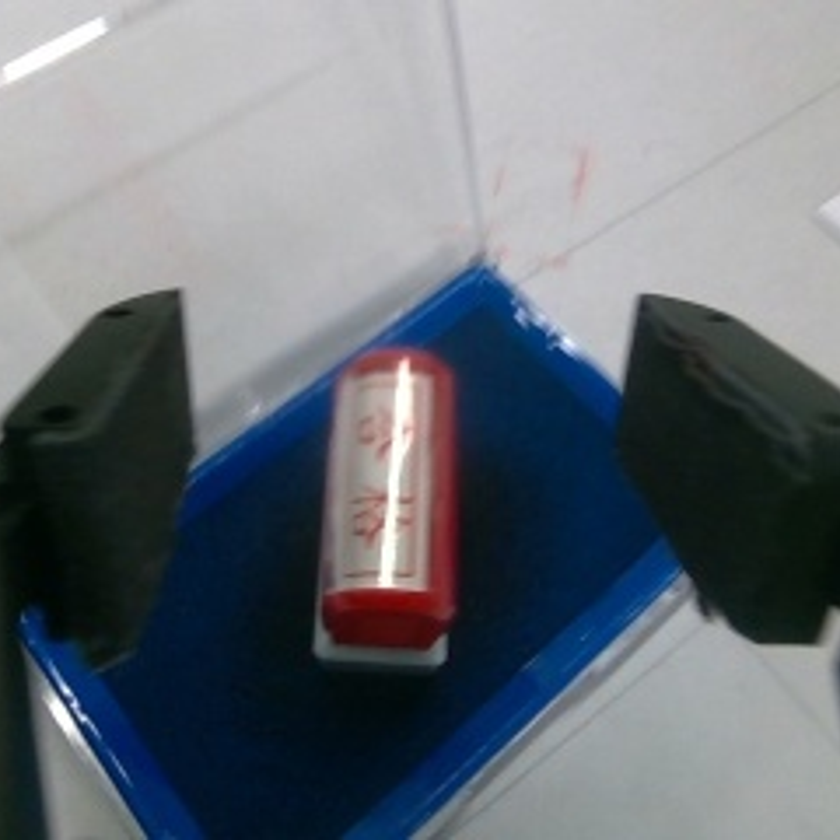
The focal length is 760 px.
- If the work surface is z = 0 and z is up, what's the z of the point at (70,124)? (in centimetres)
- Its height is 0.0 centimeters.
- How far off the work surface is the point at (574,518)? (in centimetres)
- Its height is 1.5 centimeters.
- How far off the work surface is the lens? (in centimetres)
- It's 17.0 centimeters up.
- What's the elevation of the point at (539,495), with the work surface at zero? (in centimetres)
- Its height is 1.5 centimeters.
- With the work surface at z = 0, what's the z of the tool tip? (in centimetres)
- The drop is 7.4 centimeters.
